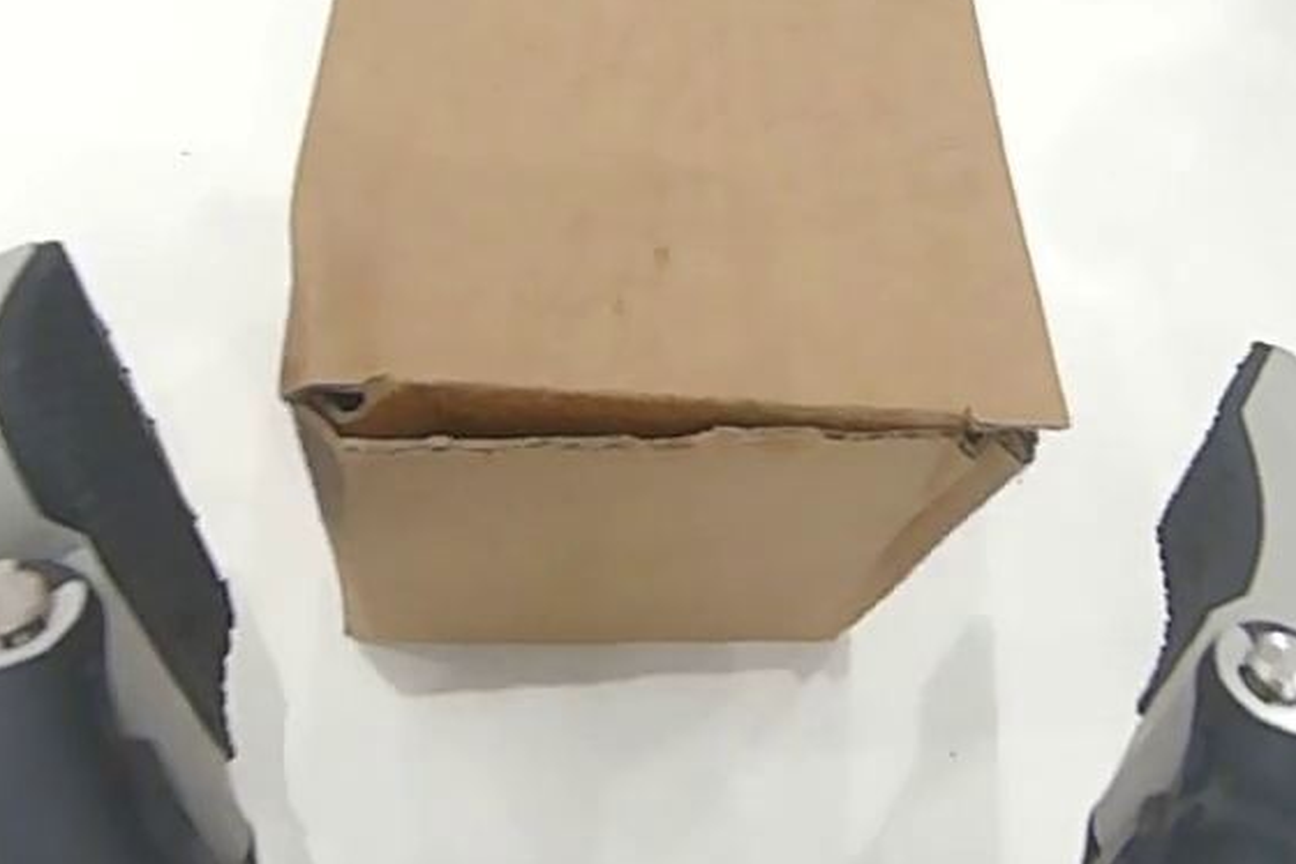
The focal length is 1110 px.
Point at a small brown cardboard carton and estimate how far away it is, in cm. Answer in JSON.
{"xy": [664, 303], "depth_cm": 10.3}
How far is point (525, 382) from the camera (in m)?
0.097
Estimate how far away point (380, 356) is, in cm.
9.7
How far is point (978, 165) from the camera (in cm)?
11.7
